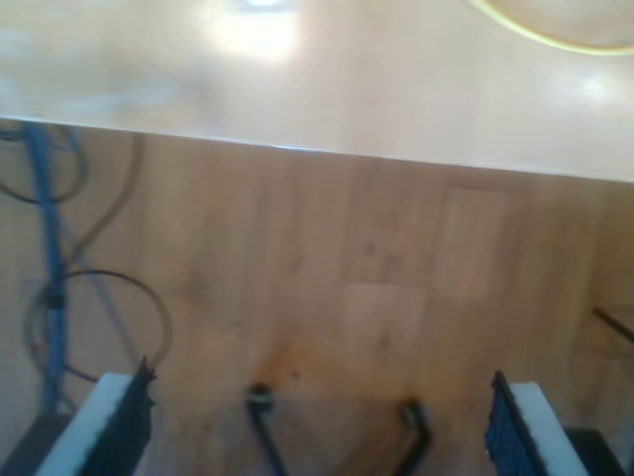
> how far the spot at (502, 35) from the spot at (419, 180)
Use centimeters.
86.8
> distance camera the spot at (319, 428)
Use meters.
1.358
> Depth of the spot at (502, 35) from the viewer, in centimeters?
36.8
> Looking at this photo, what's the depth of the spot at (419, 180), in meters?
1.232
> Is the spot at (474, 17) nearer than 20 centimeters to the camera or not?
No.
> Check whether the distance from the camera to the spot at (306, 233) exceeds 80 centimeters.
Yes.
